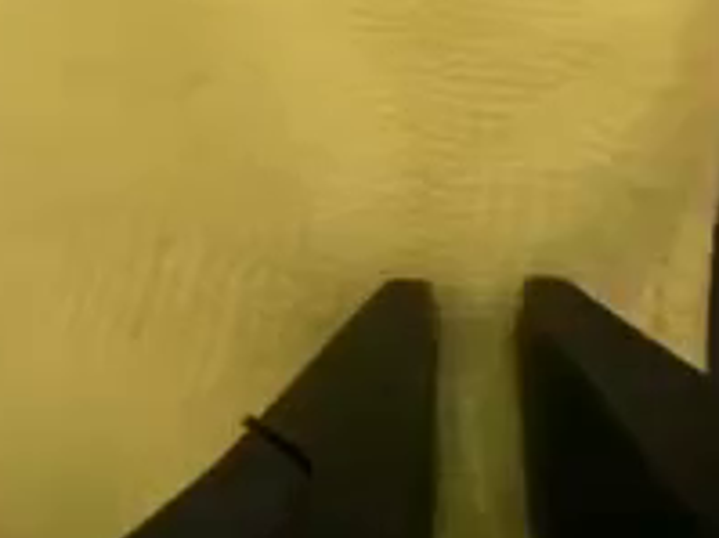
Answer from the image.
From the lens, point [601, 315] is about 10 centimetres away.
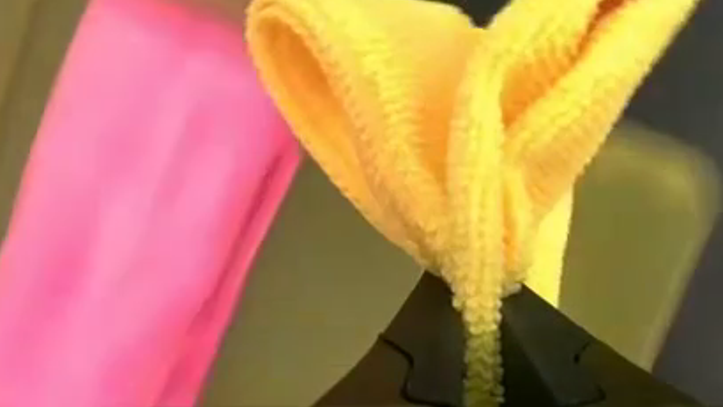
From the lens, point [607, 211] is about 26 centimetres away.
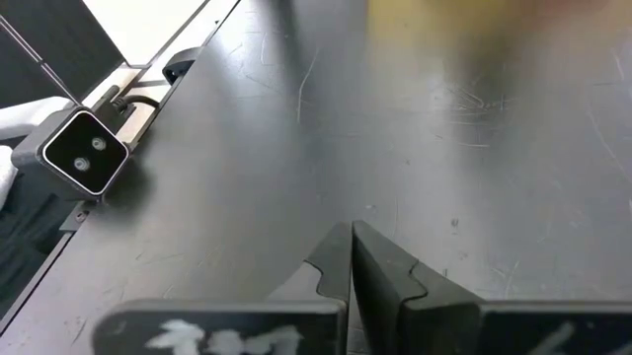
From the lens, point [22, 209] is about 51 centimetres away.
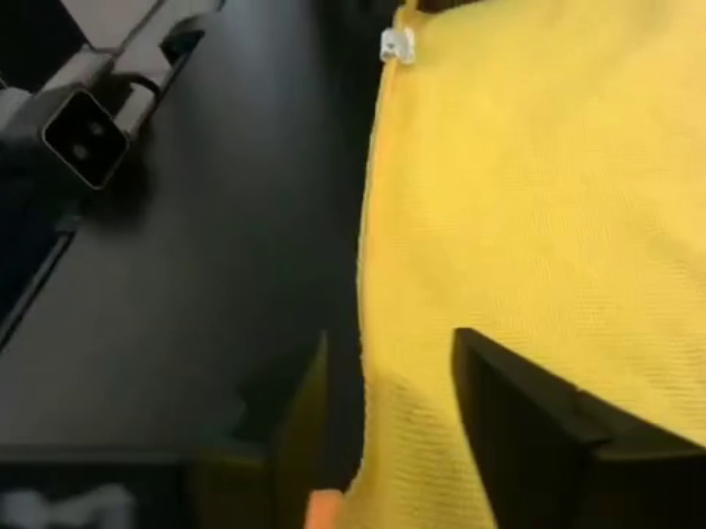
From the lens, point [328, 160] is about 24 centimetres away.
